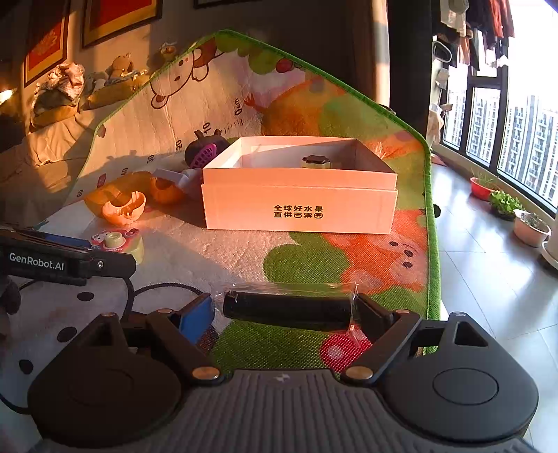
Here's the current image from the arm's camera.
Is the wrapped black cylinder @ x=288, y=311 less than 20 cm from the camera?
yes
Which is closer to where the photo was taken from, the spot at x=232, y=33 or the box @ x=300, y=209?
the box @ x=300, y=209
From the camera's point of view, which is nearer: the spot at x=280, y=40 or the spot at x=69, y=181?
the spot at x=69, y=181
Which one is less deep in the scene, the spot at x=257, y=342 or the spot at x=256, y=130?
the spot at x=257, y=342
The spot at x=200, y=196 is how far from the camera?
32.9 cm
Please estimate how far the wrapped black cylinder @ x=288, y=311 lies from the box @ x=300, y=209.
14.3 cm
